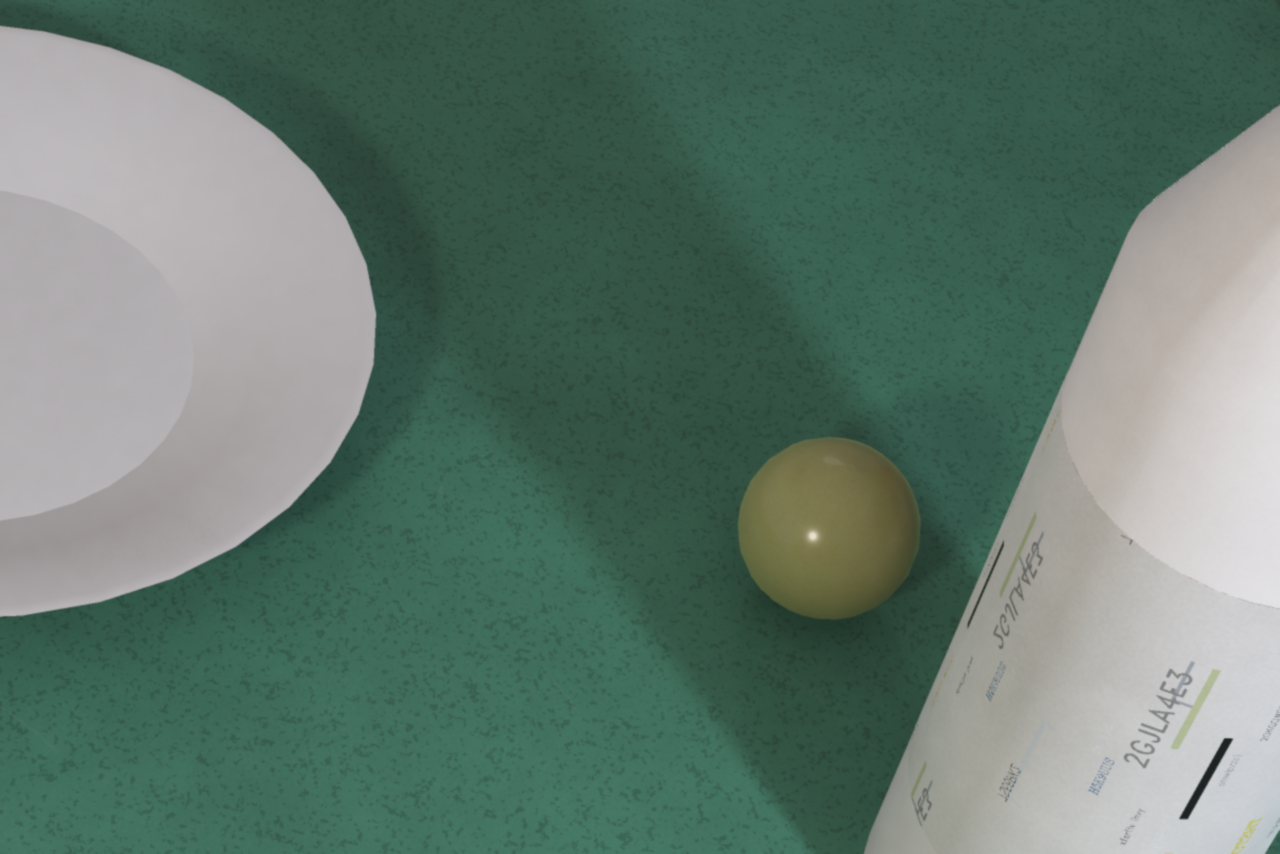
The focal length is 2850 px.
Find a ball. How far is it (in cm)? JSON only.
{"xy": [829, 528], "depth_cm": 64.7}
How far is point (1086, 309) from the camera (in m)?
0.77
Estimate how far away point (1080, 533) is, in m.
0.52
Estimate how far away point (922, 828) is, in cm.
59.1
